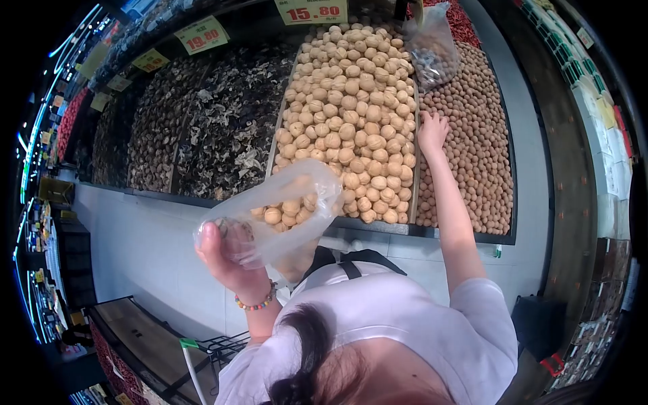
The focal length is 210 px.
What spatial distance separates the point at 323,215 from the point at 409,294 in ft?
0.58

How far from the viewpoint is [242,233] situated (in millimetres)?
208

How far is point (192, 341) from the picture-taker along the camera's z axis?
533 mm

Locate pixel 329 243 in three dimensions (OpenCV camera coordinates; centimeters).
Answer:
(1.2, 22.5, 137.0)

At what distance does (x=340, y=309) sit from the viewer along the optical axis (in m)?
0.24

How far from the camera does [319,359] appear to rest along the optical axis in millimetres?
169

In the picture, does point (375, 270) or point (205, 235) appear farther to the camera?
point (375, 270)

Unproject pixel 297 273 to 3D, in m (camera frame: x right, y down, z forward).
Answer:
(-0.060, 0.126, 0.398)

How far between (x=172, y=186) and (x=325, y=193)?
62.8 cm

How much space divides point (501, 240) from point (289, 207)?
627 millimetres

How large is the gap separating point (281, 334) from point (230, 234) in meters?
0.14

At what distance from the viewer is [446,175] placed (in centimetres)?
39.2

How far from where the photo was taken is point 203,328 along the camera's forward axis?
1.31 m

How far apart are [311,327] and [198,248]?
14.2 cm

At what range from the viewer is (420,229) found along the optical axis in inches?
20.17

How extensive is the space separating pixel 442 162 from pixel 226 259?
1.466 ft

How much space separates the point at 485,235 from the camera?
0.48 metres

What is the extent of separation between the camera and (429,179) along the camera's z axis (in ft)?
1.60

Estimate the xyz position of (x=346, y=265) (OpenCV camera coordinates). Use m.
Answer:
(0.045, 0.131, 0.478)
